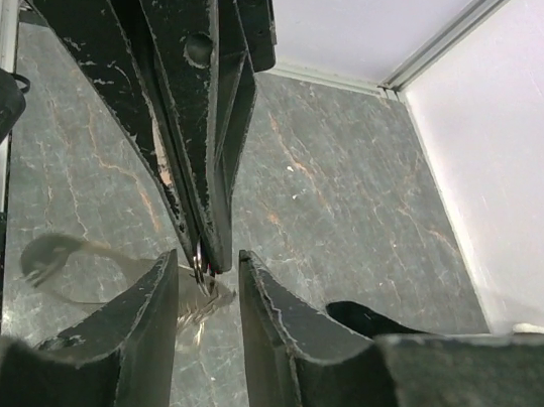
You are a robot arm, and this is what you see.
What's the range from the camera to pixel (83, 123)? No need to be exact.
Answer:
20 inches
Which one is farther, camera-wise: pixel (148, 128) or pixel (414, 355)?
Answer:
pixel (148, 128)
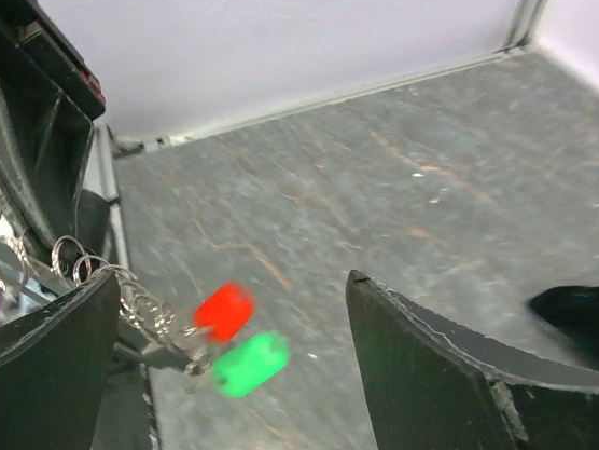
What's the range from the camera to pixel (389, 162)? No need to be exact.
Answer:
25 inches
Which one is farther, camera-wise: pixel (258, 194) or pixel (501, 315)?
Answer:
pixel (258, 194)
